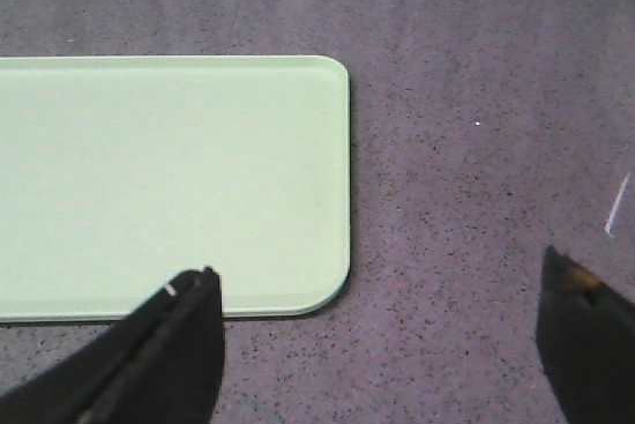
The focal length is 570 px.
Q1. By how much, and which way, is the light green tray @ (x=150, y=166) off to the side of the gripper?
A1. Compared with the fingertips, the light green tray sits off to the side by 16.7 cm to the left.

Q2. What's the approach distance from the fingertips to the light green tray?
A2. The forward offset of the light green tray from the gripper's fingertips along the approach axis is 29.9 cm.

